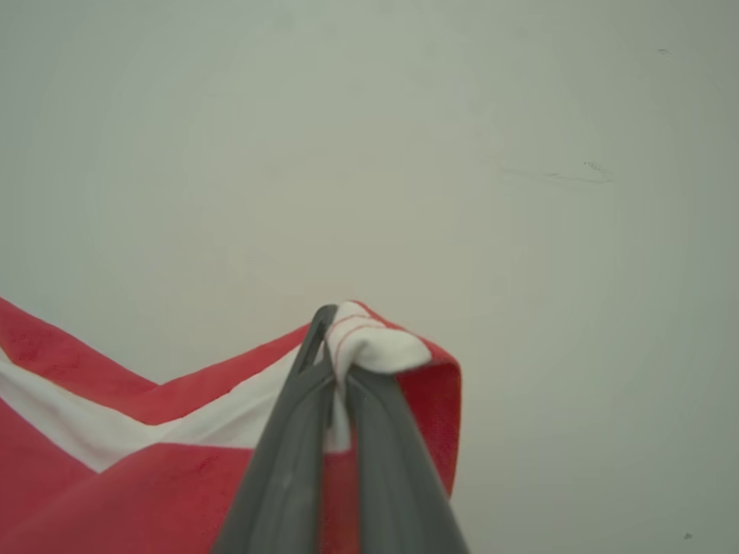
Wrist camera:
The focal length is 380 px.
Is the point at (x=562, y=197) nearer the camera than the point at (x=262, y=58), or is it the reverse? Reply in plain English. The point at (x=562, y=197) is nearer.
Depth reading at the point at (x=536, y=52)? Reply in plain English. The depth is 0.389m.
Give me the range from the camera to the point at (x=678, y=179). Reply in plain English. Around 0.358m.
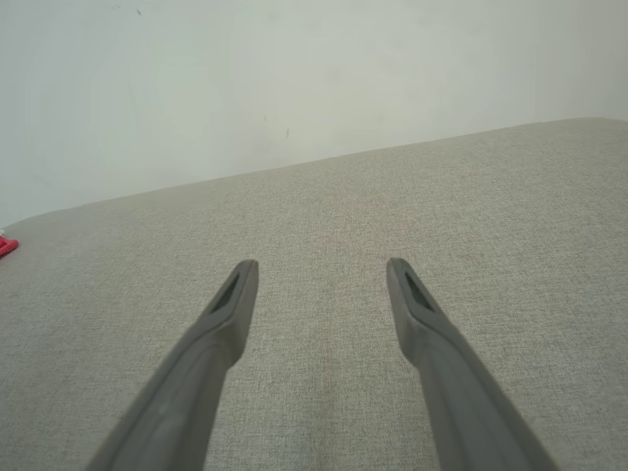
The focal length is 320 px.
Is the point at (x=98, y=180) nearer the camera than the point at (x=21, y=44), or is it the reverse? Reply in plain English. The point at (x=21, y=44) is nearer.
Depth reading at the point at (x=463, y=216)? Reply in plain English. The depth is 0.262m.
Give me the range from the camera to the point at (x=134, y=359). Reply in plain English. Around 0.225m.
